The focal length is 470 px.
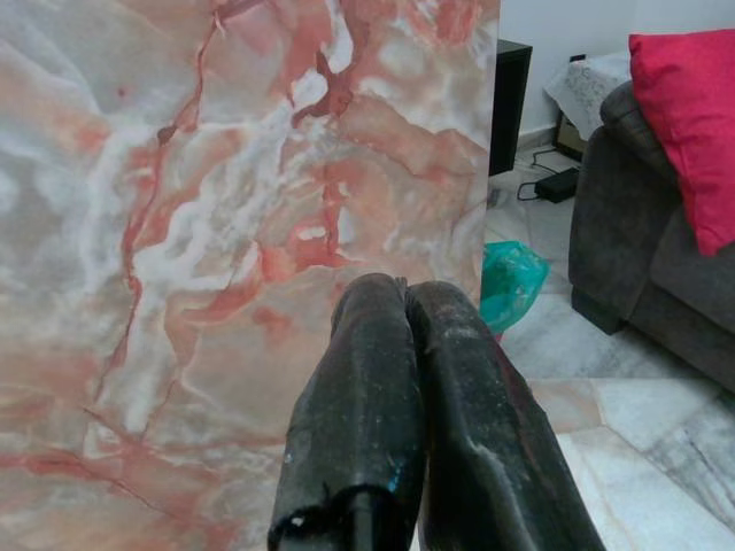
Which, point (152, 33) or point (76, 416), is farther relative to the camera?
point (76, 416)

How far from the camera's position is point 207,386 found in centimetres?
41.6

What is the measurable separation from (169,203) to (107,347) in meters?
0.125

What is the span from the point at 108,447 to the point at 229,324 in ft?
0.497

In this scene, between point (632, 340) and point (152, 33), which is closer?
point (152, 33)

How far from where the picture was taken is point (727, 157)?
71.6 centimetres

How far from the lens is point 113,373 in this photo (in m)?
0.366

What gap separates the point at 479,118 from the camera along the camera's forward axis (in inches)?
16.21

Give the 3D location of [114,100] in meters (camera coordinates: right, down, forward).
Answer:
(-0.148, -0.099, 0.276)

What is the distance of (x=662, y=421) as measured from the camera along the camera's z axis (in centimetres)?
91.2

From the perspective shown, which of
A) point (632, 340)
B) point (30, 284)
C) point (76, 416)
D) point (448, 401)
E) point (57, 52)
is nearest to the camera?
point (448, 401)

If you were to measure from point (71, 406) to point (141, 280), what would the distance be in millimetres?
124

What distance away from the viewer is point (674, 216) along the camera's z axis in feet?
2.700

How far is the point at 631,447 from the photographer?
0.884m

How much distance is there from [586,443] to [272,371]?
0.731 m

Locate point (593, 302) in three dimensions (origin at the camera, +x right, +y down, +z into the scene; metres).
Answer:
(0.533, 0.081, 1.078)

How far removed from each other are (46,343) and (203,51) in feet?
0.756

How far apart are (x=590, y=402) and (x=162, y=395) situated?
0.868 m

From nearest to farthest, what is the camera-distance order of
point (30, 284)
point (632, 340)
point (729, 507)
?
1. point (30, 284)
2. point (729, 507)
3. point (632, 340)

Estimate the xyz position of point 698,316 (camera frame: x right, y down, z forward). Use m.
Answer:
(0.624, 0.091, 0.860)

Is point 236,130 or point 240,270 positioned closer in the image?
point 236,130

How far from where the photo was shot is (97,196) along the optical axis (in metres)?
0.297

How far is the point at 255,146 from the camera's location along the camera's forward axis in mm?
329
